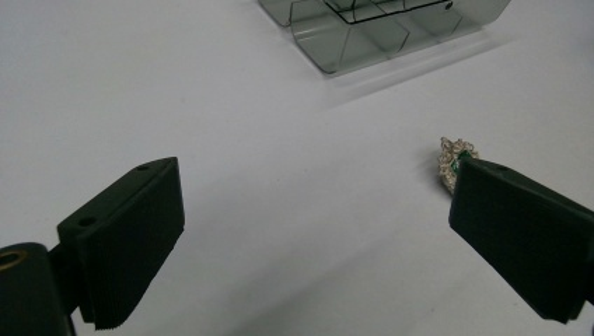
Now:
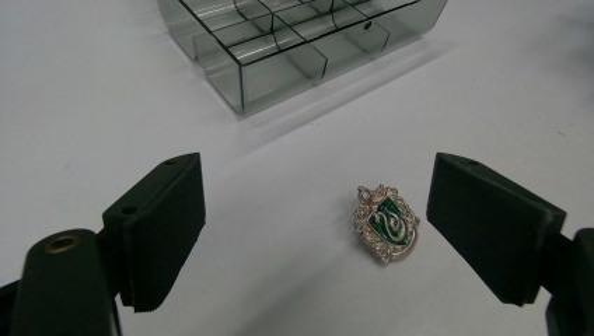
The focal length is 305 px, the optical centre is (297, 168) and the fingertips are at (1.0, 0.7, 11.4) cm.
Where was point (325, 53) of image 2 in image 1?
[408, 28]
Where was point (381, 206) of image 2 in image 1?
[461, 155]
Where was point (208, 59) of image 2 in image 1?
[302, 24]
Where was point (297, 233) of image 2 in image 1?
[384, 172]
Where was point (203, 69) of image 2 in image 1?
[293, 34]
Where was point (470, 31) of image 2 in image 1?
[526, 28]
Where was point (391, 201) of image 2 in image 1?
[469, 153]
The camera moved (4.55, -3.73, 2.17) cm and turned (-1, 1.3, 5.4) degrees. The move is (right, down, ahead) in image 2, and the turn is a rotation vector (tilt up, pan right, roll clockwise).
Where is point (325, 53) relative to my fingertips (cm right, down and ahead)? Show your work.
Same point in image 1: (408, 28)
Lens distortion: small
Corrected for the turn = (408, 28) rotated by (1, -1.3, -5.4) degrees = (387, 13)
Parallax in x = 387 - 325 = 62 px
Pixels from centre = 387 - 297 = 90 px
Depth = (focal length · move right - pixels from centre · move ahead) / parallax = (305 · 4.55 - 90 · 2.17) / 62 = (1387.75 - 195.3) / 62 = 1192.45 / 62 = 19.2 cm
Right of the camera = (x - centre x) · depth / focal length = (325 - 297) · 19.2 / 305 = 1.8 cm
Down from the camera = (y - centre y) · depth / focal length = (53 - 168) · 19.2 / 305 = -7.2 cm
Offset = (right, down, depth) - fingertips = (1.8, -7.2, 19.2) - (1.0, 0.7, 11.4) = (0.8, -7.9, 7.8) cm
Would the fingertips close on that exact spot? no
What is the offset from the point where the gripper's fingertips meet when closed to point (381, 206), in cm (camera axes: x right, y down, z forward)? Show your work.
Same point in image 1: (461, 155)
Lens distortion: small
Corrected for the turn = (461, 155) rotated by (1, -1.3, -5.4) degrees = (450, 135)
Parallax in y = 135 - 206 = -71 px
Pixels from centre = 135 - 168 = -33 px
Depth = (focal length · move down - pixels from centre · move ahead) / parallax = (305 · (-3.73) - (-33) · 2.17) / (-71) = (-1137.65 - (-71.61)) / (-71) = -1066.04 / (-71) = 15.0 cm
Right of the camera = (x - centre x) · depth / focal length = (381 - 297) · 15.0 / 305 = 4.1 cm
Down from the camera = (y - centre y) · depth / focal length = (206 - 168) · 15.0 / 305 = 1.9 cm
Offset = (right, down, depth) - fingertips = (4.1, 1.9, 15.0) - (1.0, 0.7, 11.4) = (3.1, 1.2, 3.6) cm
Would the fingertips close on that exact spot? no
